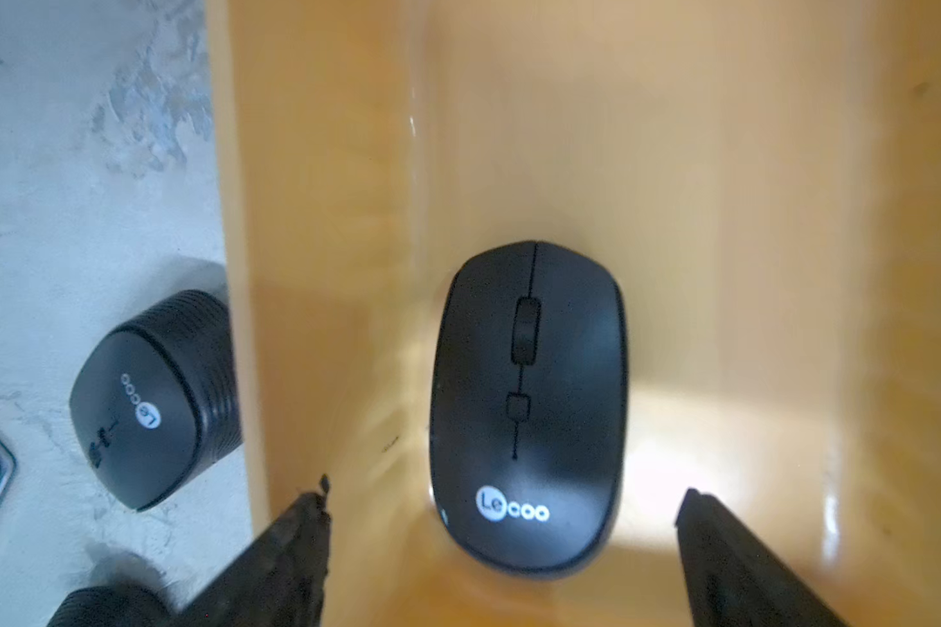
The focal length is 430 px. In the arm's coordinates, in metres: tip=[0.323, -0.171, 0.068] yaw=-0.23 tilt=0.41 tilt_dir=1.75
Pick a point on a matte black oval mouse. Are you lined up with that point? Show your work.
Matte black oval mouse: at (526, 405)
Where the gripper would land: (530, 459)
Offset right in the picture ~ -0.002 m
Offset up in the picture ~ 0.014 m
Picture right, in the arm's axes = (cos(yaw), sin(yaw)) = (cos(-0.23), sin(-0.23)) = (0.974, -0.228)
Picture up, in the arm's axes = (-sin(yaw), cos(yaw)) = (0.228, 0.974)
Move = offset right * picture right + offset up * picture up = -0.002 * (0.974, -0.228) + 0.014 * (0.228, 0.974) = (0.001, 0.014) m
Target = tip + move = (0.323, -0.171) + (0.001, 0.014) = (0.324, -0.157) m
Length of the move = sqrt(0.001**2 + 0.014**2) = 0.014 m
Lined up (within 0.02 m)? 0.014 < 0.02, so yes
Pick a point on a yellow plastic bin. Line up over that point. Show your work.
Yellow plastic bin: at (784, 164)
Where the gripper would land: (530, 459)
Offset right in the picture ~ 0.069 m
Offset up in the picture ~ 0.076 m
Picture right, in the arm's axes = (cos(yaw), sin(yaw)) = (cos(-0.23), sin(-0.23)) = (0.974, -0.228)
Picture up, in the arm's axes = (-sin(yaw), cos(yaw)) = (0.228, 0.974)
Move = offset right * picture right + offset up * picture up = 0.069 * (0.974, -0.228) + 0.076 * (0.228, 0.974) = (0.085, 0.058) m
Target = tip + move = (0.323, -0.171) + (0.085, 0.058) = (0.408, -0.113) m
Length of the move = sqrt(0.085**2 + 0.058**2) = 0.103 m
Lined up to begin with (within 0.02 m)? 0.103 >= 0.02, so no
